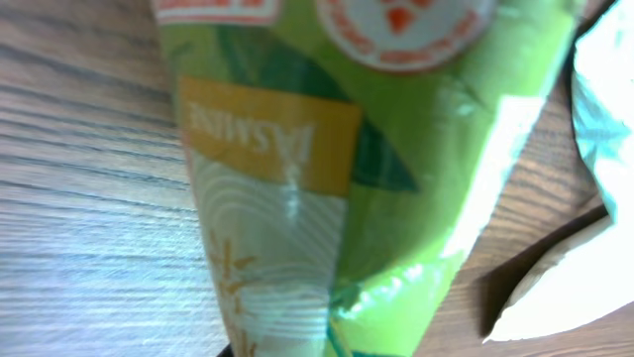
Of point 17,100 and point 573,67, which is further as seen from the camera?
point 573,67

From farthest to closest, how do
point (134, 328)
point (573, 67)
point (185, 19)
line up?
point (573, 67)
point (134, 328)
point (185, 19)

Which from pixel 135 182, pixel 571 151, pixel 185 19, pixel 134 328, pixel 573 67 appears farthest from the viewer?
pixel 571 151

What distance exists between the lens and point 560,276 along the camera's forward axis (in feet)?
0.718

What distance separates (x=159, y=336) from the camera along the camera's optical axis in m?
0.144

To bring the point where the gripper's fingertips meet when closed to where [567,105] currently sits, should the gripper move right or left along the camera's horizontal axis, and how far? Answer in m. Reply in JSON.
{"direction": "right", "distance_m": 0.146}

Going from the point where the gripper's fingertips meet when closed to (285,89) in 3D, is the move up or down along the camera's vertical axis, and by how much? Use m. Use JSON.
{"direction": "up", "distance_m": 0.061}

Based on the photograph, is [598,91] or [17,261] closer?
[17,261]

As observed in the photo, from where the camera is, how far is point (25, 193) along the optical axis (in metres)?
0.105

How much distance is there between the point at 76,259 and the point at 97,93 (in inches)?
2.47

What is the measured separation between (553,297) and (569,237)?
0.150 ft

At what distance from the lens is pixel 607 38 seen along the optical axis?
0.171m

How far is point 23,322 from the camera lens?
0.120 m

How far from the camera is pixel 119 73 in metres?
0.102

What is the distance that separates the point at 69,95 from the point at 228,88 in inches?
2.00

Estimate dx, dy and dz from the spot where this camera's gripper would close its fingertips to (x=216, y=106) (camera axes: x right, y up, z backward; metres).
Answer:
(-0.029, 0.056, -0.002)

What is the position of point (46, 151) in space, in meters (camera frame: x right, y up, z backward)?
(-0.086, 0.008, -0.103)

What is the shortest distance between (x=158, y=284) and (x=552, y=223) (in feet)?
0.816

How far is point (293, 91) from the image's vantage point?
9.7 centimetres

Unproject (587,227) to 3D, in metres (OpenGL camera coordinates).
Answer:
(0.202, -0.037, -0.235)

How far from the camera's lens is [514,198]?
0.648 ft

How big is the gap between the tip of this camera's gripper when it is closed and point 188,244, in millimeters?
64

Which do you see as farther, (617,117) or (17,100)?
(617,117)

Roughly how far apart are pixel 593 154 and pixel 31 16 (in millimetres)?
280

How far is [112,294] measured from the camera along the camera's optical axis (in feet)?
0.421

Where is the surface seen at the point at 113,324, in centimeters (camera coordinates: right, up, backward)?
(-8.4, -6.2, -13.4)

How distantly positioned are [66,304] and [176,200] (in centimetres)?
5.9
